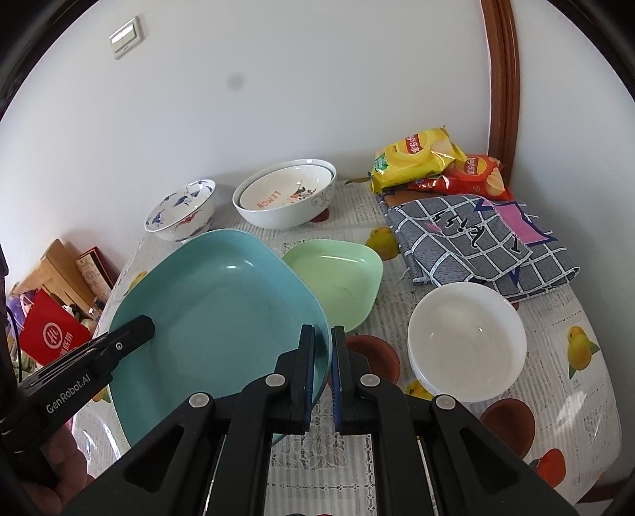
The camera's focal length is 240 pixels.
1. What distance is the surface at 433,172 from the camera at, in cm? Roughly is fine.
Around 37 centimeters.
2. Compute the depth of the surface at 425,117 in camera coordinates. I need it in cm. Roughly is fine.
Around 44 centimeters.
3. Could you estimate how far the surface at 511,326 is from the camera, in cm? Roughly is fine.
Around 18 centimeters.
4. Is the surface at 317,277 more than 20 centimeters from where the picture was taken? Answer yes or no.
Yes.
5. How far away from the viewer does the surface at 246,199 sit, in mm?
Around 446 millimeters.
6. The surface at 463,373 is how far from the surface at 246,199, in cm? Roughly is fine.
Around 45 centimeters.
